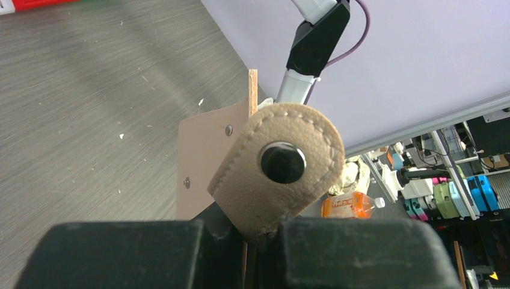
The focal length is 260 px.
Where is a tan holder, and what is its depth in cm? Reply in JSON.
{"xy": [255, 201], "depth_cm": 6.8}
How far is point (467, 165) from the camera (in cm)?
418.9
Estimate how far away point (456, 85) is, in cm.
69.2
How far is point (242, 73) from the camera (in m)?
0.853
